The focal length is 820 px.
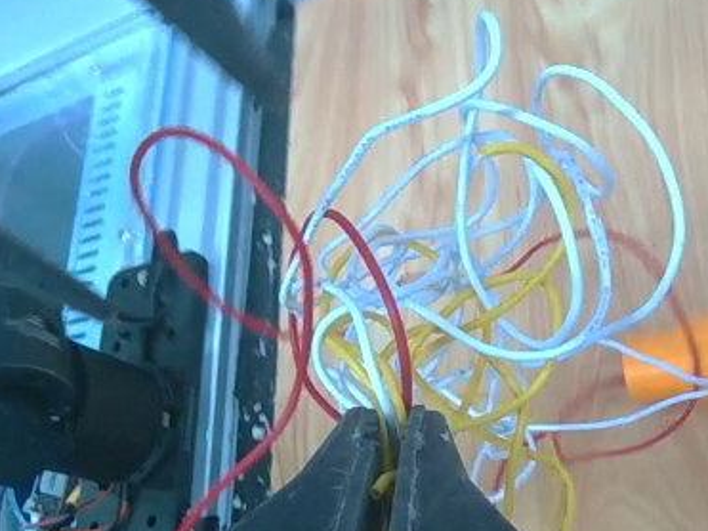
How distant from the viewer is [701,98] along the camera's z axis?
35.0 cm

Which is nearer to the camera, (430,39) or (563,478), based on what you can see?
(563,478)

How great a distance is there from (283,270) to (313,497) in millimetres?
347

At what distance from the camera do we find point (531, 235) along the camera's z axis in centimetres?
36.6

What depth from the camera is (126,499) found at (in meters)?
0.419

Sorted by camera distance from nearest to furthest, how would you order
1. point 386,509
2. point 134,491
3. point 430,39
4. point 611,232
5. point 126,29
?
point 386,509 < point 611,232 < point 134,491 < point 430,39 < point 126,29

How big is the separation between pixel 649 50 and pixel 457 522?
1.101 feet

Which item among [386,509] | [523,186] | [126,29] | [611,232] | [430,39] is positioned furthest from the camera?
[126,29]

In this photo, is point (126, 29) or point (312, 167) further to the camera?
point (126, 29)

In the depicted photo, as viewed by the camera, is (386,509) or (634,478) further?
(634,478)

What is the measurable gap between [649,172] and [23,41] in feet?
1.600

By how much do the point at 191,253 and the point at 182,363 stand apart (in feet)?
0.224

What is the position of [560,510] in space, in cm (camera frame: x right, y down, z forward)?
(8.1, 9.6, 31.0)

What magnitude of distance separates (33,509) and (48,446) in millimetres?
118

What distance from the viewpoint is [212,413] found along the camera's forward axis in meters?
0.426

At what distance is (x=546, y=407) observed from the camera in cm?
33.1

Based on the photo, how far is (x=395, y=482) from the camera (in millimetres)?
106

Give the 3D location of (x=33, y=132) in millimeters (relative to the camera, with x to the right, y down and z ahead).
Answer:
(-232, -95, 623)

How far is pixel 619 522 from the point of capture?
297 mm

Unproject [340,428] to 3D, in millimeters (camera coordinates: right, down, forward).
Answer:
(-2, 26, 130)

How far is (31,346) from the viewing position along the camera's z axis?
13.41 inches

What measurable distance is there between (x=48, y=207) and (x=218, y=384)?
22.0 cm

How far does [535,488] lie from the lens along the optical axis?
0.320m
